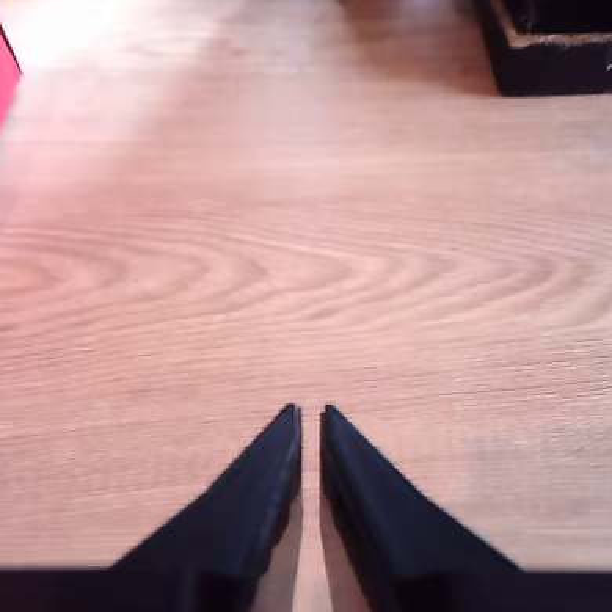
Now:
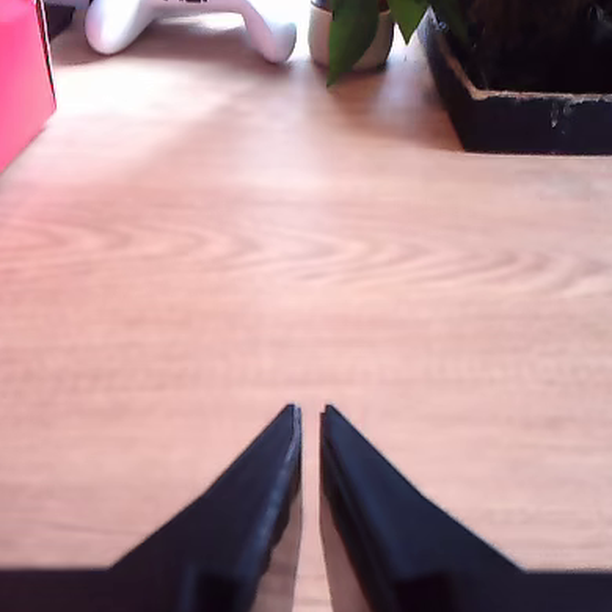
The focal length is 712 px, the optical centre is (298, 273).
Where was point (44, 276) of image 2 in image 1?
[41, 333]
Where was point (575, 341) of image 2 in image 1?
[610, 391]
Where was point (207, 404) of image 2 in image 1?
hidden
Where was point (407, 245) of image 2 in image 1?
[429, 258]
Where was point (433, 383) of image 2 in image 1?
[455, 460]
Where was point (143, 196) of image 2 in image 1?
[134, 202]
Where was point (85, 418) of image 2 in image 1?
[102, 524]
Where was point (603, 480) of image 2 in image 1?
out of view
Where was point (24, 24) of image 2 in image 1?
out of view
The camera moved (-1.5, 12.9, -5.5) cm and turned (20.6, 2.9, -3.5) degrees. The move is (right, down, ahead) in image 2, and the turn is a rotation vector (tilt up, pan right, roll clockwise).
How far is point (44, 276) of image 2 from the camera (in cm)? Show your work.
Same point in image 1: (41, 333)
Lens distortion: small
Corrected for the turn = (41, 333) rotated by (-20.6, -2.9, 3.5) degrees = (-41, 596)
Parallax in y = 596 - 276 = 320 px
Pixels from centre = 596 - 273 = 323 px
Depth = (focal length * move down - pixels from centre * move ahead) / parallax = (712 * 12.9 - 323 * (-5.5)) / 320 = (9184.8 - (-1776.5)) / 320 = 10961.3 / 320 = 34.3 cm
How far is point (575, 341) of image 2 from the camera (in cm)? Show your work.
Same point in image 1: (610, 391)
Lens distortion: small
Corrected for the turn = (610, 391) rotated by (-20.6, -2.9, 3.5) degrees = (591, 699)
Parallax in y = 699 - 341 = 358 px
Pixels from centre = 699 - 273 = 426 px
Depth = (focal length * move down - pixels from centre * move ahead) / parallax = (712 * 12.9 - 426 * (-5.5)) / 358 = (9184.8 - (-2343)) / 358 = 11527.8 / 358 = 32.2 cm
